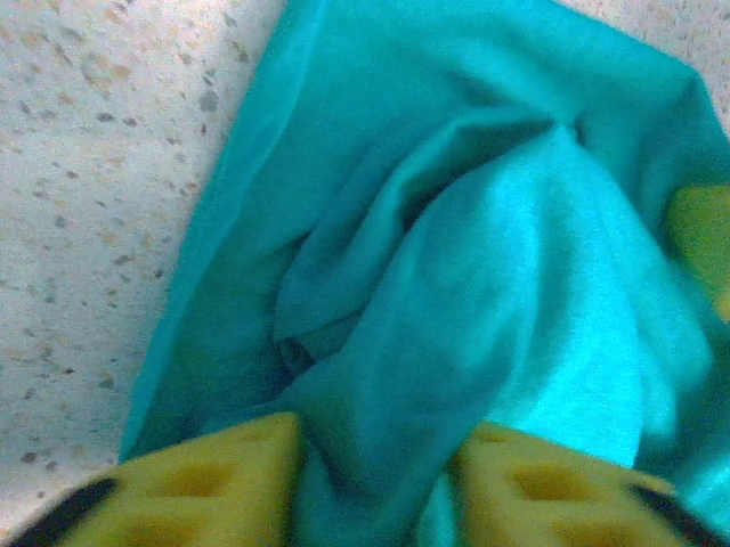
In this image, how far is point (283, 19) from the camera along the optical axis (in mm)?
102

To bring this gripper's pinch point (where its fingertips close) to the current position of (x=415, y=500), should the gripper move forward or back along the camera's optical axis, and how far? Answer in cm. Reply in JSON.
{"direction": "back", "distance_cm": 2.1}

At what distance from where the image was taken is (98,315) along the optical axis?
0.096 meters

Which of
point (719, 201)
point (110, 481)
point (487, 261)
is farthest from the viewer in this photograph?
point (719, 201)

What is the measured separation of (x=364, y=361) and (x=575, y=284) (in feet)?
0.158

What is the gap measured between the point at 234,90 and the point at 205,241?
38mm

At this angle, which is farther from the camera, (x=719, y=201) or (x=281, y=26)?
(x=719, y=201)

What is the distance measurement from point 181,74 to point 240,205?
3.6 centimetres

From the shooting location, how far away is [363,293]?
0.316ft

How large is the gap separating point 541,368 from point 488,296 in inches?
0.76

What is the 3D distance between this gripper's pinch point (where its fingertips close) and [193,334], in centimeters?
4.4

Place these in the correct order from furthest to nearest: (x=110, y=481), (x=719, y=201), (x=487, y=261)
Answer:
(x=719, y=201) → (x=487, y=261) → (x=110, y=481)

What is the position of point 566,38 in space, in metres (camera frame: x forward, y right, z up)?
(0.125, 0.057, 0.067)

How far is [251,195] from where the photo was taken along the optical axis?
10.1 centimetres

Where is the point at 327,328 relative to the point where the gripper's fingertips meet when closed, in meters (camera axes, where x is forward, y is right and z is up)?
(0.006, -0.009, 0.022)

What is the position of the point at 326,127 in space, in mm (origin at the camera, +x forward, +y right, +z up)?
(111, -10, 37)

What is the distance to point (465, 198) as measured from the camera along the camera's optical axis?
93 millimetres

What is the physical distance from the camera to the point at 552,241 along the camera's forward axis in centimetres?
9.6

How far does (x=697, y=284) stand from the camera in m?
0.135

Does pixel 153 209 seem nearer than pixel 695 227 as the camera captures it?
Yes

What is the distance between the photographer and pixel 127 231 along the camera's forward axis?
9.8cm

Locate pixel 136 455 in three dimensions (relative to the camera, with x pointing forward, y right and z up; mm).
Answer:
(95, -49, -39)

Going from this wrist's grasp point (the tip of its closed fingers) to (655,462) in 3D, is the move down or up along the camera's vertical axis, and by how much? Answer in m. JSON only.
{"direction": "down", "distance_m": 0.024}

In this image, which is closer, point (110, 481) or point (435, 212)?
point (110, 481)

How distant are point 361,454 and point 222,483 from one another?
23 millimetres

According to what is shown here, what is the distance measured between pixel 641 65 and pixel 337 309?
0.388ft

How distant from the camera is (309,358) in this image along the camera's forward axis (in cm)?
10.2
